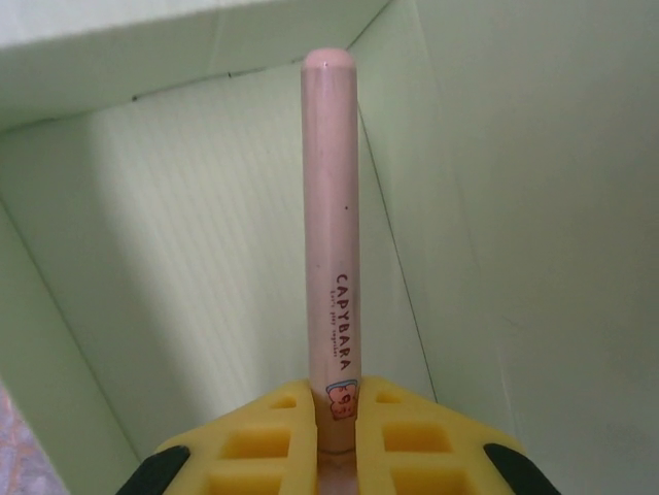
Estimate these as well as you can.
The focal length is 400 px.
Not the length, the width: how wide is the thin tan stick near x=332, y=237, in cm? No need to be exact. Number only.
1

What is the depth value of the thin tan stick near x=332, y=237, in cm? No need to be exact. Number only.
8

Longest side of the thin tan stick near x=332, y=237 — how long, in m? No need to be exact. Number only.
0.08

